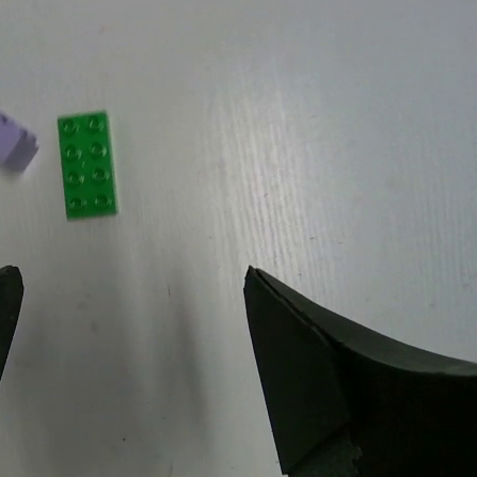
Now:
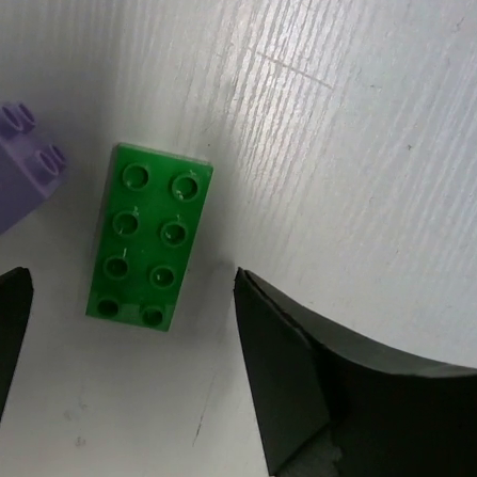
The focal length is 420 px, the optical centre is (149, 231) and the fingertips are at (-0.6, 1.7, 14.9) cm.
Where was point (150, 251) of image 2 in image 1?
[88, 162]
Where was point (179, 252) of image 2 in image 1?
[103, 158]
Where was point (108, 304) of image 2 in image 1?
[76, 203]
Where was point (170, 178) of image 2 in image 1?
[87, 122]
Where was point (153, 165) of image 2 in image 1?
[76, 119]
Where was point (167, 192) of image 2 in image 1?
[87, 130]
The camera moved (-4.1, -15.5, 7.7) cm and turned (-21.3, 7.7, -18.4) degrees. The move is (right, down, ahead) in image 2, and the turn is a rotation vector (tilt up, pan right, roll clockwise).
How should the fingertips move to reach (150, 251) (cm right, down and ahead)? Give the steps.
Match in image 1: (88, 162)
Lens distortion: small
With the camera's turn undone = (88, 162) rotated by (21.3, -7.7, 18.4) degrees = (73, -50)
Shift in y = -50 - 251 = -301 px
Pixels from centre = -50 - 231 = -281 px
Depth = (focal length * move down - pixels from centre * move ahead) / shift = (420 * (-15.5) - (-281) * 7.7) / (-301) = (-6510 - (-2163.7)) / (-301) = -4346.3 / (-301) = 14.4 cm
Right of the camera = (x - centre x) * depth / focal length = (150 - 149) * 14.4 / 420 = 0.0 cm
Down from the camera = (y - centre y) * depth / focal length = (251 - 231) * 14.4 / 420 = 0.7 cm
Offset = (right, down, depth) - fingertips = (0.0, 0.7, 14.4) - (-0.6, 1.7, 14.9) = (0.6, -1.0, -0.5) cm
Between the fingers? yes
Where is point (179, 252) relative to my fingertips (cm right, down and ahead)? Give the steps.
Match in image 1: (103, 158)
Lens distortion: small
With the camera's turn undone = (103, 158) rotated by (21.3, -7.7, 18.4) degrees = (92, -48)
Shift in y = -48 - 252 = -300 px
Pixels from centre = -48 - 231 = -279 px
Depth = (focal length * move down - pixels from centre * move ahead) / shift = (420 * (-15.5) - (-279) * 7.7) / (-300) = (-6510 - (-2148.3)) / (-300) = -4361.7 / (-300) = 14.5 cm
Right of the camera = (x - centre x) * depth / focal length = (179 - 149) * 14.5 / 420 = 1.0 cm
Down from the camera = (y - centre y) * depth / focal length = (252 - 231) * 14.5 / 420 = 0.7 cm
Offset = (right, down, depth) - fingertips = (1.0, 0.7, 14.5) - (-0.6, 1.7, 14.9) = (1.6, -1.0, -0.4) cm
Between the fingers? yes
